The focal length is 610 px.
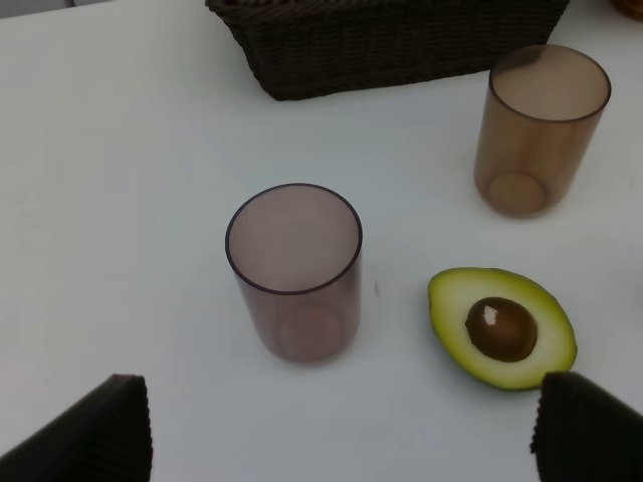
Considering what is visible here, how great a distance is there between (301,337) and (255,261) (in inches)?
2.05

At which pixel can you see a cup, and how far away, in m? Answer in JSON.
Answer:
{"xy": [293, 270], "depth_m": 0.395}

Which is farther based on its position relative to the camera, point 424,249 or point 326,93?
point 326,93

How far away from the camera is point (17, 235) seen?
1.493 ft

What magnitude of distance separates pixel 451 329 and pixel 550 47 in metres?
0.186

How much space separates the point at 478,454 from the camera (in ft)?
1.136

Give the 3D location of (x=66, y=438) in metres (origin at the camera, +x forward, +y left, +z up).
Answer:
(0.087, 0.036, -0.028)

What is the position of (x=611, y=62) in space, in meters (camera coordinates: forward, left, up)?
(0.527, -0.248, 0.150)

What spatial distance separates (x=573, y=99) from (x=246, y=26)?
226 mm

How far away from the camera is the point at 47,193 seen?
0.477 metres

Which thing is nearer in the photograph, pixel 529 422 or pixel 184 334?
pixel 529 422

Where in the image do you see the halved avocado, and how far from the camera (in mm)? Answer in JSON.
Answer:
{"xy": [501, 325], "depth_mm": 341}

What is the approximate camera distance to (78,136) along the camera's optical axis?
1.677ft

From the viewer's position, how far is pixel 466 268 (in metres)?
0.383

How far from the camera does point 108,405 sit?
97 mm

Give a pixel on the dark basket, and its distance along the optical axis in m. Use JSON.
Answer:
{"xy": [402, 41], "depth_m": 0.481}

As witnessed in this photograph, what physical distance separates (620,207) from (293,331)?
260 millimetres

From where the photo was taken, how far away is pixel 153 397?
0.376 meters

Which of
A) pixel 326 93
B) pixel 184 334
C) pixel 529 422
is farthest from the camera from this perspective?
pixel 326 93

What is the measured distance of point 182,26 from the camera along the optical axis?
0.589 meters
